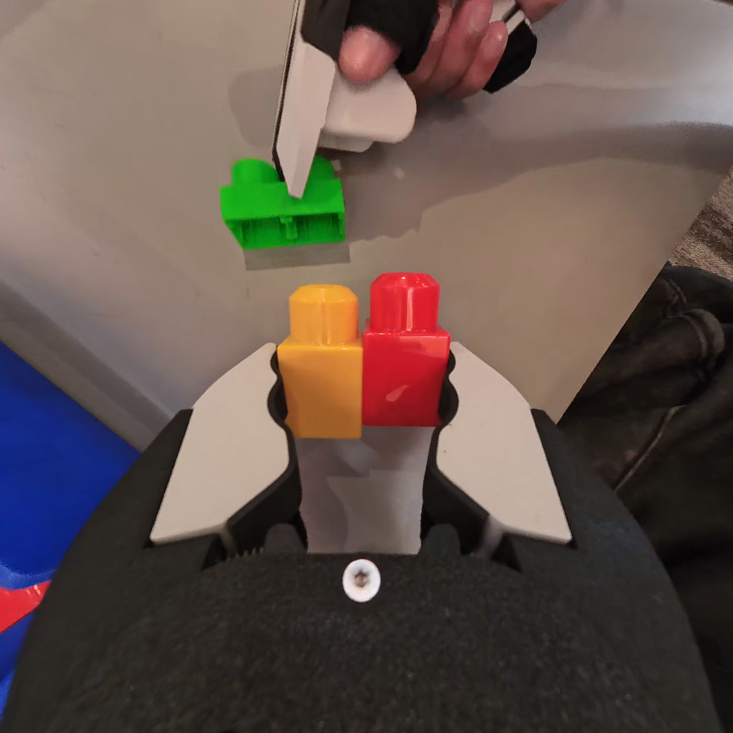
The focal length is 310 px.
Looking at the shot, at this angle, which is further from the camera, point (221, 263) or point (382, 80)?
point (221, 263)

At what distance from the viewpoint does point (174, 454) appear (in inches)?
2.96

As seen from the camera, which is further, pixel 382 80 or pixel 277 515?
pixel 382 80

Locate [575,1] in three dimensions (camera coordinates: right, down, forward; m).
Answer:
(0.152, -0.265, 0.223)

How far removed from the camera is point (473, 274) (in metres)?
0.197

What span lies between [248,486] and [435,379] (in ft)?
0.241

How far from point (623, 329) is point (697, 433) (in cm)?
10.6

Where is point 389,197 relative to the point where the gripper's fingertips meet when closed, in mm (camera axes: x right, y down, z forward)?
(16, -100, 56)

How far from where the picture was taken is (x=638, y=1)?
8.91 inches

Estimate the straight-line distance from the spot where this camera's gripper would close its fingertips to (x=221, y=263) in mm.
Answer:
111

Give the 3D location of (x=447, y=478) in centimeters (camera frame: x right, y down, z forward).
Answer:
(1.8, 2.5, 6.9)

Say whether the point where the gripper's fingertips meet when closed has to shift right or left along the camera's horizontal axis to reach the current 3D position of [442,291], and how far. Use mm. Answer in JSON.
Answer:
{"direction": "right", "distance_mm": 49}

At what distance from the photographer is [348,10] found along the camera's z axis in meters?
0.119

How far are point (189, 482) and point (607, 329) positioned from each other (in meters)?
0.240

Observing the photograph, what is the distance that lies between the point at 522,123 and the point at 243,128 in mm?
186

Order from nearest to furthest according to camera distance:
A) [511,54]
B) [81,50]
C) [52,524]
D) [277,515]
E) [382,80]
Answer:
[277,515], [52,524], [382,80], [511,54], [81,50]

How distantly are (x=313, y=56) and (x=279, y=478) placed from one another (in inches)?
6.12

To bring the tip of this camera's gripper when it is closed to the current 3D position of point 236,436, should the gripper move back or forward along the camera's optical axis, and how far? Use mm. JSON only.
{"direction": "back", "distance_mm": 63}

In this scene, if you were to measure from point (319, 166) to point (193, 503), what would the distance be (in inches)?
6.75

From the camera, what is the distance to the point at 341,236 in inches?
7.26

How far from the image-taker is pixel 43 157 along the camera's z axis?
0.187 m

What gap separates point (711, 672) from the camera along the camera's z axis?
0.577 ft

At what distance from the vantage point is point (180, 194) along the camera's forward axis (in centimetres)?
19.0

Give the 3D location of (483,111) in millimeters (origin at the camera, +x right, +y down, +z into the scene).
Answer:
(80, -174, 209)

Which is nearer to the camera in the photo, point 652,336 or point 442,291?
point 442,291

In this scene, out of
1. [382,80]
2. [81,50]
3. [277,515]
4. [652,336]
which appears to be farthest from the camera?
[652,336]

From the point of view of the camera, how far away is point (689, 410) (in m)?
0.239
